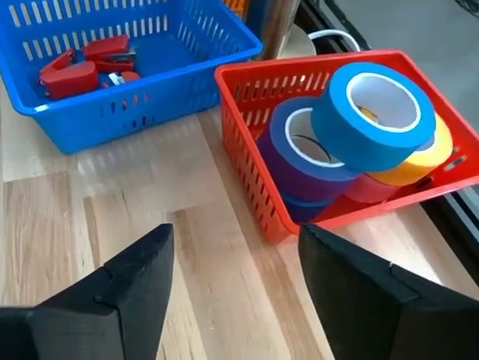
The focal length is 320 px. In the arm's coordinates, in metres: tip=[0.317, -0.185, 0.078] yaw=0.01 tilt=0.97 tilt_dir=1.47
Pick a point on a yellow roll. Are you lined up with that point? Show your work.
Yellow roll: pixel (429, 158)
Going straight down, the gripper lands at: (205, 301)
Offset right in the image ≈ 0.127 m
Offset up in the image ≈ 0.074 m
Image right, in the arm's axes = (cos(yaw), sin(yaw)) = (cos(0.01), sin(0.01)) = (1.000, 0.010)
Image up, in the arm's axes = (-sin(yaw), cos(yaw)) = (-0.010, 1.000)
Move = offset right × image right + offset up × image up = 0.127 × (1.000, 0.010) + 0.074 × (-0.010, 1.000) = (0.126, 0.075) m
Goal = tip + move = (0.317, -0.185) + (0.126, 0.075) = (0.443, -0.110) m
Length of the move = √(0.126² + 0.075²) = 0.147 m
Lined up (within 0.02 m)? 0.147 ≥ 0.02, so no
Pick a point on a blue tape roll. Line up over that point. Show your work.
Blue tape roll: pixel (369, 89)
Going straight down, the gripper lands at: (205, 301)
Offset right in the image ≈ 0.085 m
Offset up in the image ≈ 0.104 m
Image right, in the arm's axes = (cos(yaw), sin(yaw)) = (cos(0.01), sin(0.01)) = (1.000, 0.010)
Image up, in the arm's axes = (-sin(yaw), cos(yaw)) = (-0.010, 1.000)
Move = offset right × image right + offset up × image up = 0.085 × (1.000, 0.010) + 0.104 × (-0.010, 1.000) = (0.084, 0.105) m
Goal = tip + move = (0.317, -0.185) + (0.084, 0.105) = (0.401, -0.080) m
Length of the move = √(0.084² + 0.105²) = 0.134 m
Lined up already (within 0.02 m)? 0.134 ≥ 0.02, so no
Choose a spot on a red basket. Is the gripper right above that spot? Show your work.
Red basket: pixel (258, 84)
Going straight down, the gripper lands at: (205, 301)
Offset right in the image ≈ 0.027 m
Offset up in the image ≈ 0.128 m
Image right, in the arm's axes = (cos(yaw), sin(yaw)) = (cos(0.01), sin(0.01)) = (1.000, 0.010)
Image up, in the arm's axes = (-sin(yaw), cos(yaw)) = (-0.010, 1.000)
Move = offset right × image right + offset up × image up = 0.027 × (1.000, 0.010) + 0.128 × (-0.010, 1.000) = (0.026, 0.128) m
Goal = tip + move = (0.317, -0.185) + (0.026, 0.128) = (0.343, -0.057) m
Length of the move = √(0.026² + 0.128²) = 0.131 m
Lined up (within 0.02 m)? 0.131 ≥ 0.02, so no
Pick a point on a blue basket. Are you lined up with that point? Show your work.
Blue basket: pixel (190, 36)
Going straight down, the gripper lands at: (205, 301)
Offset right in the image ≈ -0.020 m
Offset up in the image ≈ 0.207 m
Image right, in the arm's axes = (cos(yaw), sin(yaw)) = (cos(0.01), sin(0.01)) = (1.000, 0.010)
Image up, in the arm's axes = (-sin(yaw), cos(yaw)) = (-0.010, 1.000)
Move = offset right × image right + offset up × image up = -0.020 × (1.000, 0.010) + 0.207 × (-0.010, 1.000) = (-0.022, 0.207) m
Goal = tip + move = (0.317, -0.185) + (-0.022, 0.207) = (0.295, 0.022) m
Length of the move = √((-0.022)² + 0.207²) = 0.208 m
Lined up (within 0.02 m)? 0.208 ≥ 0.02, so no
